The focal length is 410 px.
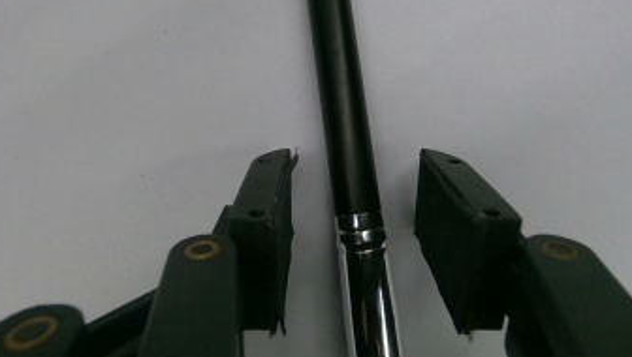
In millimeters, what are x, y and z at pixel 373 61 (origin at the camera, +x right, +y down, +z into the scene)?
(16, -33, 115)

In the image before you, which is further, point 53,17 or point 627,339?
point 53,17

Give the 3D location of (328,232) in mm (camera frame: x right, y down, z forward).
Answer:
(3, 14, 111)

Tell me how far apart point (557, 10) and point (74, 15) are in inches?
5.52

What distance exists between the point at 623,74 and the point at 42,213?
0.167 m

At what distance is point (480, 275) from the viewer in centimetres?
6.8

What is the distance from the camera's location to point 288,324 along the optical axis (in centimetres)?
10.9

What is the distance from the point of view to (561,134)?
114 mm

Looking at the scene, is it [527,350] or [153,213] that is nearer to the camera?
[527,350]

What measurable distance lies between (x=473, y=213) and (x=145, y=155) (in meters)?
0.086

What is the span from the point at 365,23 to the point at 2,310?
126 millimetres

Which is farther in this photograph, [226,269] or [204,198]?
[204,198]

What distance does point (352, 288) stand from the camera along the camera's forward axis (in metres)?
0.089

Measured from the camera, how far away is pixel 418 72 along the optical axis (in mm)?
115

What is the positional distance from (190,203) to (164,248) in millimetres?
14

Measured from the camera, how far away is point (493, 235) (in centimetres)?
6.6

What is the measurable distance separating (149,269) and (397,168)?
0.072 m

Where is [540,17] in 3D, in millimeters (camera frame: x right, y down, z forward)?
(65, -47, 117)

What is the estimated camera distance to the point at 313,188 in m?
0.112

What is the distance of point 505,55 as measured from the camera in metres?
0.116

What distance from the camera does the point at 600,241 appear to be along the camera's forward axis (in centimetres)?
11.2
